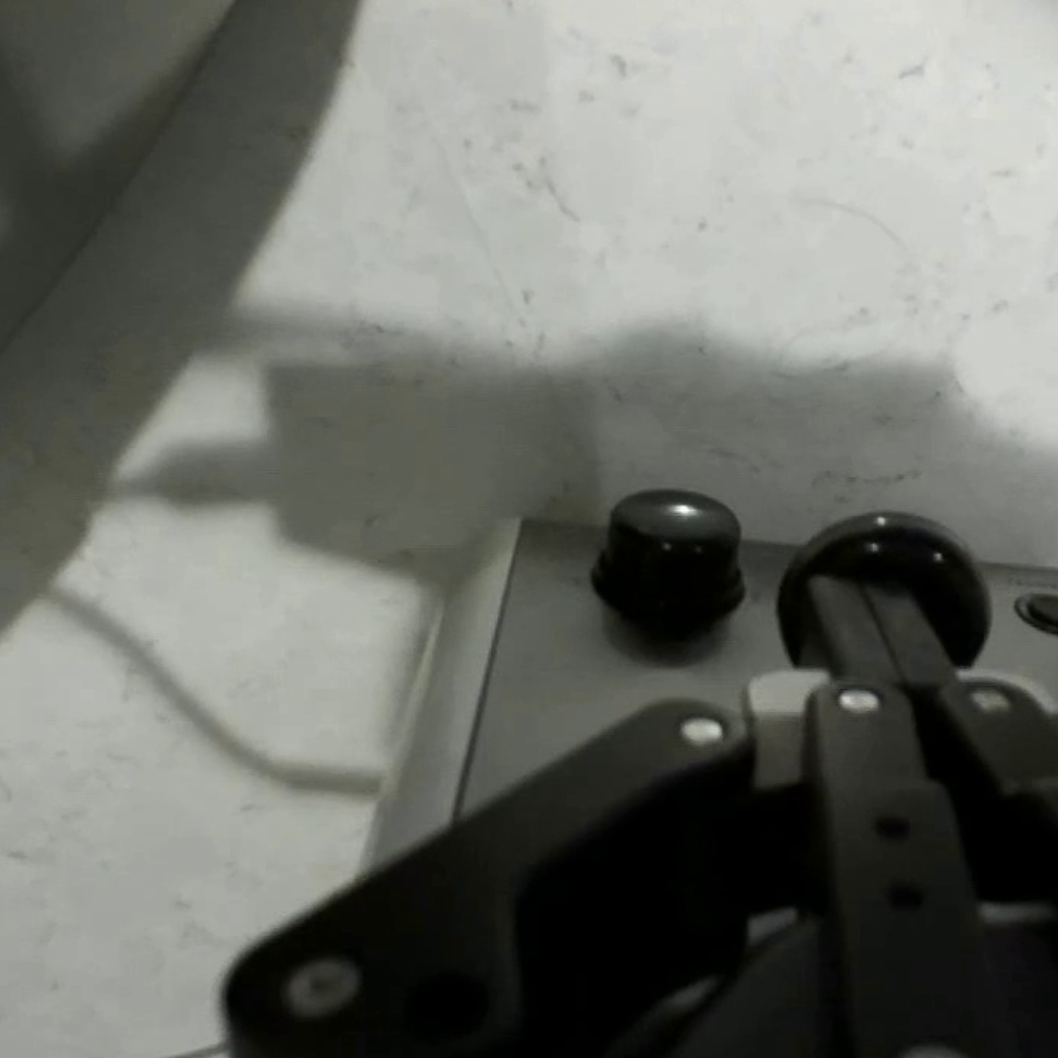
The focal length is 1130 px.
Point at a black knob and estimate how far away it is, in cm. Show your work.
Pixel: (666, 566)
Edge pixels: (602, 541), (744, 584)
Apparent span = sqrt((744 - 602)^2 + (584 - 541)^2) = 148 px
Physical span ≈ 2.8 cm
Distance from the camera = focal length * physical span / apparent span = 1130 * 2.8 / 148 = 21.4 cm
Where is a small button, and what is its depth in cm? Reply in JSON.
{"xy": [1054, 615], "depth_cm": 22.3}
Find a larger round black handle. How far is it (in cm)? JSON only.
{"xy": [895, 541], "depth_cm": 17.0}
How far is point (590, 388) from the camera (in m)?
0.25
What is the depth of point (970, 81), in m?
0.22
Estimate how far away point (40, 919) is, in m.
0.33
